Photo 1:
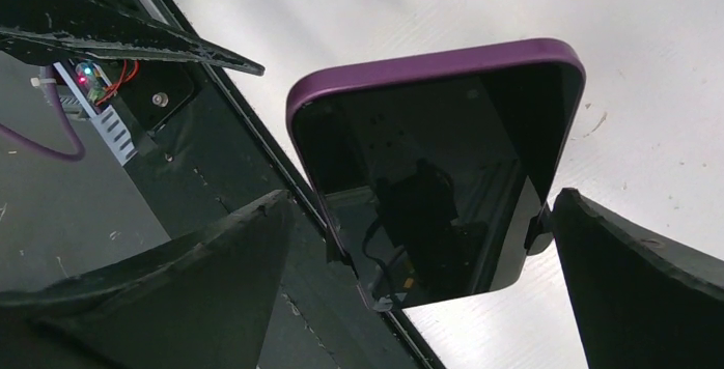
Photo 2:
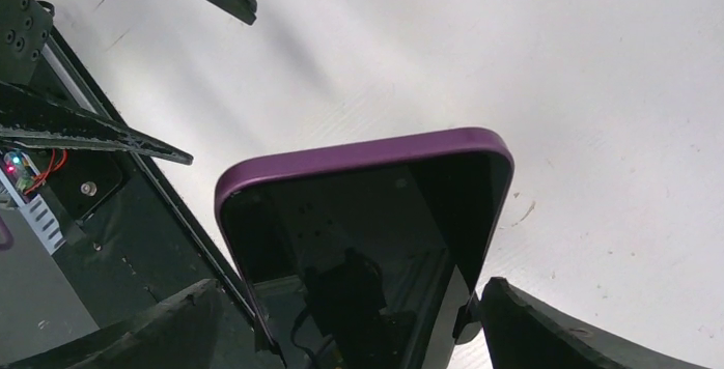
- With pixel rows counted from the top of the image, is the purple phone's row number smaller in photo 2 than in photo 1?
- No
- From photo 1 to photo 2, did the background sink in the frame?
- Yes
